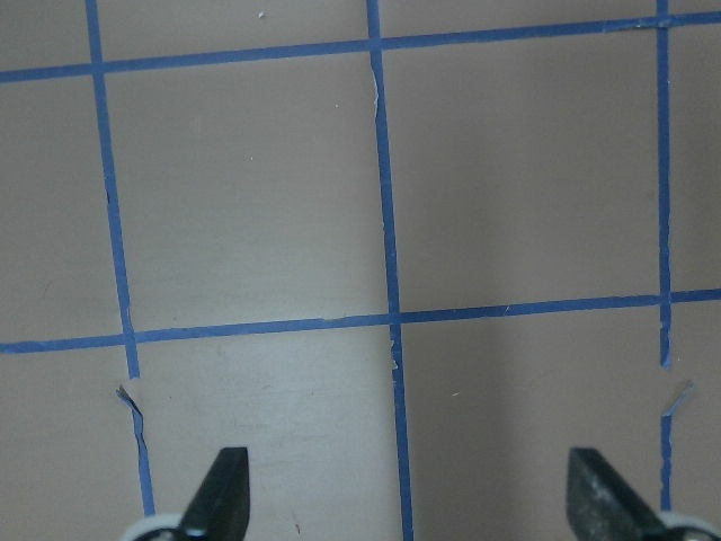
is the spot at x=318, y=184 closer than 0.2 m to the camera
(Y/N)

N

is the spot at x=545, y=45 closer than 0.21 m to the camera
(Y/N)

N

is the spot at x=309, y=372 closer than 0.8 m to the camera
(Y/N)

Y

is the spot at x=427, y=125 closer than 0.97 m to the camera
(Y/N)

Y

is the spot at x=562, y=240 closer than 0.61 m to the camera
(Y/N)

Y

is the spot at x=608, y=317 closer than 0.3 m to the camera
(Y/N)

N

